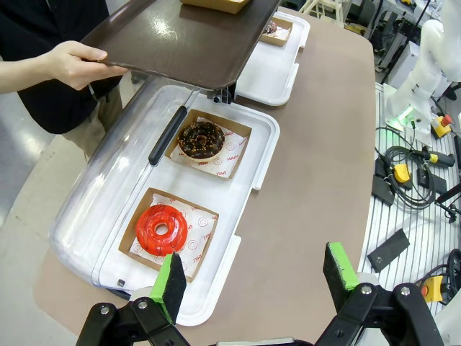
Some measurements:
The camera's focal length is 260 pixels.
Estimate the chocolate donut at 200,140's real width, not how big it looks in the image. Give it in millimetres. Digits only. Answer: 93
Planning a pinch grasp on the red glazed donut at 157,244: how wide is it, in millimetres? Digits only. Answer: 89
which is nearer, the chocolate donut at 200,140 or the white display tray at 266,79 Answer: chocolate donut
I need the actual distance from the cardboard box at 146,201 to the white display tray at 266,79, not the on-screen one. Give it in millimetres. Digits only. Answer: 454
